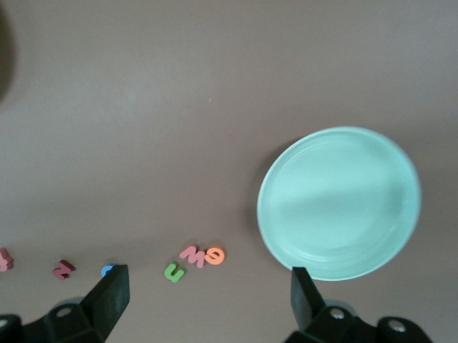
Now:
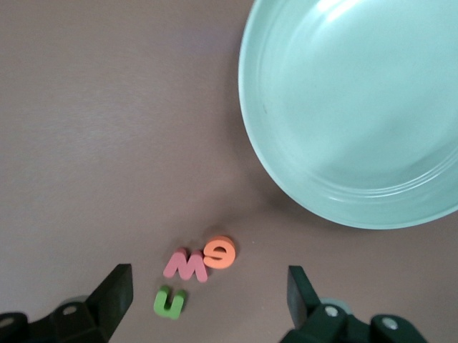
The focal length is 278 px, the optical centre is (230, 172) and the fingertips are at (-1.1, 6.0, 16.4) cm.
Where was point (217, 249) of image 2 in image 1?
[214, 252]
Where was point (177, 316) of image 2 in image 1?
[176, 281]
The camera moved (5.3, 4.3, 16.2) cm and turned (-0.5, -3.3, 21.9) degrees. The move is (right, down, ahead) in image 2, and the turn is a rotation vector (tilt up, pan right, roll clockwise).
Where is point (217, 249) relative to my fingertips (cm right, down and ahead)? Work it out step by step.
Same point in image 1: (214, 252)
Lens distortion: small
Corrected for the turn = (214, 252) rotated by (0.5, 3.3, -21.9) degrees = (260, 247)
Parallax in x = 260 - 217 = 43 px
Pixels from centre = 260 - 230 = 30 px
Depth = (focal length * move right - pixels from centre * move ahead) / parallax = (278 * 5.3 - 30 * 16.2) / 43 = (1473.4 - 486) / 43 = 987.4 / 43 = 23.0 cm
Right of the camera = (x - centre x) * depth / focal length = (217 - 230) * 23.0 / 278 = -1.1 cm
Down from the camera = (y - centre y) * depth / focal length = (249 - 172) * 23.0 / 278 = 6.4 cm
Offset = (right, down, depth) - fingertips = (-1.1, 6.4, 23.0) - (-1.1, 6.0, 16.4) = (0.0, 0.4, 6.6) cm
Between the fingers? no
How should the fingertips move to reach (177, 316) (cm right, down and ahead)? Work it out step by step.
Same point in image 1: (176, 281)
Lens distortion: small
Corrected for the turn = (176, 281) rotated by (0.5, 3.3, -21.9) degrees = (236, 287)
Parallax in x = 236 - 177 = 59 px
Pixels from centre = 236 - 230 = 6 px
Depth = (focal length * move right - pixels from centre * move ahead) / parallax = (278 * 5.3 - 6 * 16.2) / 59 = (1473.4 - 97.2) / 59 = 1376.2 / 59 = 23.3 cm
Right of the camera: about -4.5 cm
Down from the camera: about 12.3 cm
Offset = (right, down, depth) - fingertips = (-4.5, 12.3, 23.3) - (-1.1, 6.0, 16.4) = (-3.4, 6.3, 6.9) cm
Between the fingers? no
